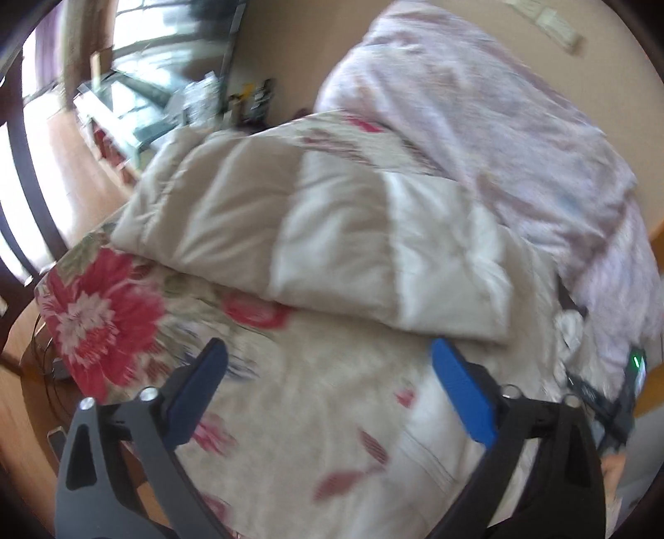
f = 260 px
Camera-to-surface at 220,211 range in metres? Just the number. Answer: 0.161
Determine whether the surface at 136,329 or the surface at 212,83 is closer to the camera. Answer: surface at 136,329
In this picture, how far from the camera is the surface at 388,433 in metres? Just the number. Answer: 0.150
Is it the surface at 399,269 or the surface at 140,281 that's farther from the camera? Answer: surface at 399,269
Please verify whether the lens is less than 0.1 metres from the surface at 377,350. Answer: no
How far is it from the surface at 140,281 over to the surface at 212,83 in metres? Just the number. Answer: 0.688
